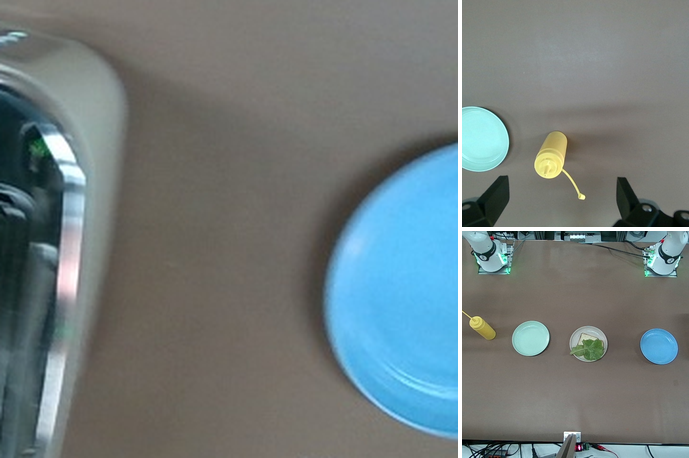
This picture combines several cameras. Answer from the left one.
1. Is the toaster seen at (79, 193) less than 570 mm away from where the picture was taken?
Yes
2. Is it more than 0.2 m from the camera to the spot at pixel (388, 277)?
Yes
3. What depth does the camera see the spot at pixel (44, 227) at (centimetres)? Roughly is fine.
Depth: 28 cm.
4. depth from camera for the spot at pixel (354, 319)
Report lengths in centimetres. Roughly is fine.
About 49 cm.
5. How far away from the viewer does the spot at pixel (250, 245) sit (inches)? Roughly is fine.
The spot at pixel (250, 245) sits about 19 in away.
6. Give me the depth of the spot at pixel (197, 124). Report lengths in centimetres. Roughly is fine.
Roughly 45 cm from the viewpoint.
